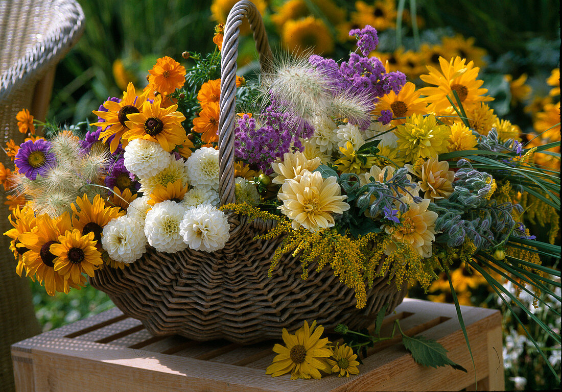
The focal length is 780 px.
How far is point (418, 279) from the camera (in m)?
0.940
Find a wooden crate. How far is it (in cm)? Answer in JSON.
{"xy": [244, 366], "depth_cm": 101.1}
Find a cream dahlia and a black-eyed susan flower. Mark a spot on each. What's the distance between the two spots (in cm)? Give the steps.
Cream dahlia: at (312, 201), depth ≈ 90.0 cm
Black-eyed susan flower: at (118, 116), depth ≈ 98.7 cm
Difference across the image ≈ 26.3 cm
Depth difference = 98.7 - 90.0 = 8.7 cm
Total distance = sqrt(difference across the image^2 + depth difference^2) = sqrt(26.3^2 + 8.7^2) = 27.7 cm
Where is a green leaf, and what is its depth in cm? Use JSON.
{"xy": [428, 352], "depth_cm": 101.7}
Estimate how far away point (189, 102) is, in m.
1.106
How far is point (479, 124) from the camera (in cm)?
112.5
